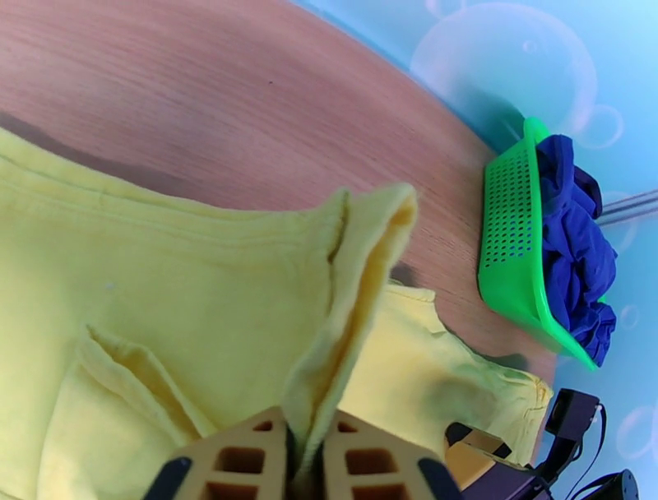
Please report the distance between the lens and the spot at (513,373). Give it in cm. A rough figure will do. Return JSON. Answer: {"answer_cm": 33}
Pick the nearer of the spot at (83,199) and the spot at (227,131). Return JSON. Answer: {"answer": "spot at (83,199)"}
How far is the spot at (132,41) from me, looking through this camera, in cm? A rough figure will do. Return JSON. Answer: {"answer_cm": 21}
Would you say the spot at (292,421) or the spot at (521,290) is farther from the camera? Return JSON. Answer: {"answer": "spot at (521,290)"}
How far is the spot at (186,190) from me, looking through this camera, in cm? A rough figure will do. Return JSON. Answer: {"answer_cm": 21}
